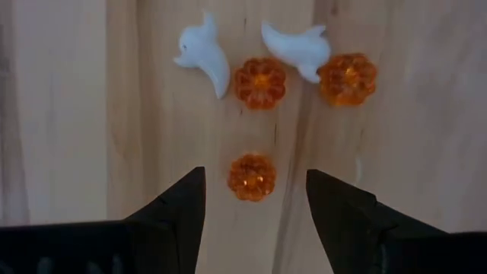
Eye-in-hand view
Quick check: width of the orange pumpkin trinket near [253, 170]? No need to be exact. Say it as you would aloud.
one inch

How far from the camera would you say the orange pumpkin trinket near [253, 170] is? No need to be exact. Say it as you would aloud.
five inches

